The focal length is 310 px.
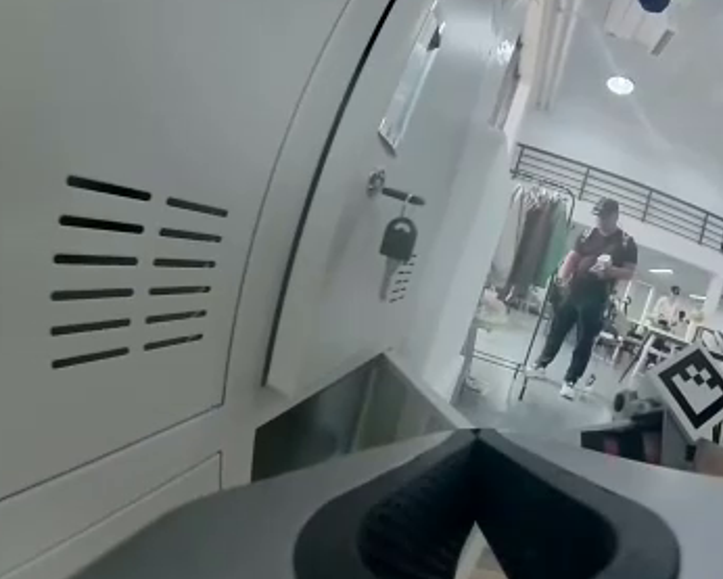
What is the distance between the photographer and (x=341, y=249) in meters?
0.20

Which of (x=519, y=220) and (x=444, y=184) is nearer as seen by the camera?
(x=444, y=184)

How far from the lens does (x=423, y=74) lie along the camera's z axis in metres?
0.20

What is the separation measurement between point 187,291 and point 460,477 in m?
0.13

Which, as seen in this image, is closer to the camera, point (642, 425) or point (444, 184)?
point (642, 425)

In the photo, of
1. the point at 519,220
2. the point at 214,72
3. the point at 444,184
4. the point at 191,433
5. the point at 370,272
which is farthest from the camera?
the point at 519,220

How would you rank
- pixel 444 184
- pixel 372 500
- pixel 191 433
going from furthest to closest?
pixel 444 184
pixel 191 433
pixel 372 500

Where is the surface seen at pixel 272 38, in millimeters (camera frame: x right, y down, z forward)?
(-44, -101, 114)

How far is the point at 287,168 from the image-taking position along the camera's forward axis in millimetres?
158

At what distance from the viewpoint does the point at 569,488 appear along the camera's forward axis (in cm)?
5.8

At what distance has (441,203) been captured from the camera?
0.41 meters

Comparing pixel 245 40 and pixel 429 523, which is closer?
pixel 429 523

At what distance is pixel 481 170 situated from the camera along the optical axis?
1.428 feet

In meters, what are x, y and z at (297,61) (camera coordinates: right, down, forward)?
(-0.035, -0.103, 0.131)

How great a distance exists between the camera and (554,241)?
5.681ft

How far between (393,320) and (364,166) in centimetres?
24.6

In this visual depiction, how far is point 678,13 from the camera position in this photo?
67.55 inches

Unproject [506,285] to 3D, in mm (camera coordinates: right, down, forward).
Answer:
(920, -21, 1869)

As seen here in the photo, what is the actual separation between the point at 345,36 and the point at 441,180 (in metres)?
0.25

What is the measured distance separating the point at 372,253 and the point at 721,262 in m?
5.44

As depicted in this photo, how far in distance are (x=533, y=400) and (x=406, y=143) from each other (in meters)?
2.31

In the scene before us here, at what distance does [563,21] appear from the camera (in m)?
2.93

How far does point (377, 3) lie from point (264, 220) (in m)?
0.14
